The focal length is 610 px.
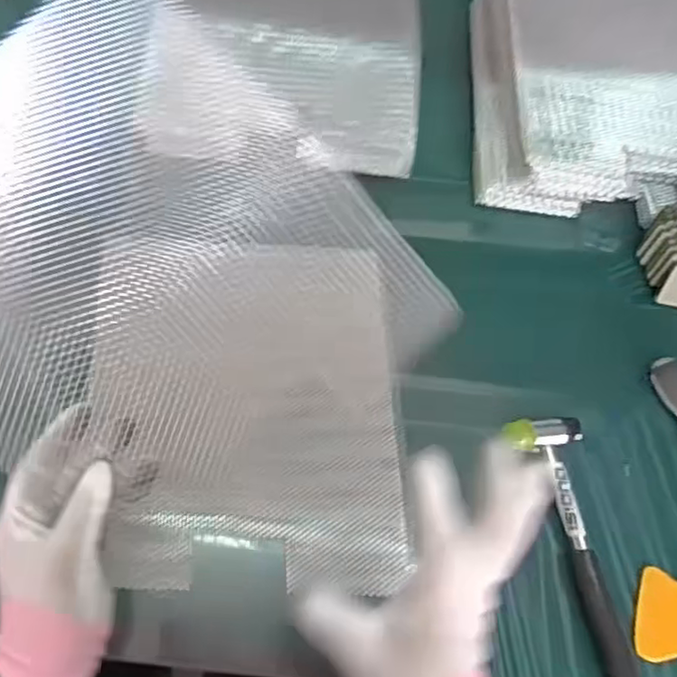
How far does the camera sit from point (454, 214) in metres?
0.779

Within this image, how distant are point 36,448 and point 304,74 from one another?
479 mm

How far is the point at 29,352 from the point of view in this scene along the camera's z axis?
1.045ft

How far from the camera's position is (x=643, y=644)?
53.1cm

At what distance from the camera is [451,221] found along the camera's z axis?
30.88 inches

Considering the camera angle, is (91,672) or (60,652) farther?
(91,672)

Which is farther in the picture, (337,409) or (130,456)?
(337,409)

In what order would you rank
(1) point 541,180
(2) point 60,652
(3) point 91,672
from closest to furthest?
1. (2) point 60,652
2. (3) point 91,672
3. (1) point 541,180

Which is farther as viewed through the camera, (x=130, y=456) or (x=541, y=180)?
(x=541, y=180)

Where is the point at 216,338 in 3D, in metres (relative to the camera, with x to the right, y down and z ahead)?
(-0.077, 0.000, 0.364)

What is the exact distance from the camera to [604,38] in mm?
799

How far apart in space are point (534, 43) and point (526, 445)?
20.61 inches

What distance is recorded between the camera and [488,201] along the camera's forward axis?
0.690 meters

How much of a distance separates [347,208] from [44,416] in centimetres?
22.8

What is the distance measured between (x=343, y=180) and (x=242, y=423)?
0.547 feet

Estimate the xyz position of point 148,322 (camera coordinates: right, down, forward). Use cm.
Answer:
(-11.5, -0.9, 34.5)

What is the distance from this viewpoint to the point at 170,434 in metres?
0.354

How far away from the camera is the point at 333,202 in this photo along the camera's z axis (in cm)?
39.4

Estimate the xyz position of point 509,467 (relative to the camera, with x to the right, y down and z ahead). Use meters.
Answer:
(0.086, 0.070, 0.352)

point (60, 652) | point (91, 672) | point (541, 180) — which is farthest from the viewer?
point (541, 180)

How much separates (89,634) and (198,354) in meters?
0.172

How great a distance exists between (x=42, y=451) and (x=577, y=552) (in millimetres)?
431

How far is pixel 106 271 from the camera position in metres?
0.337
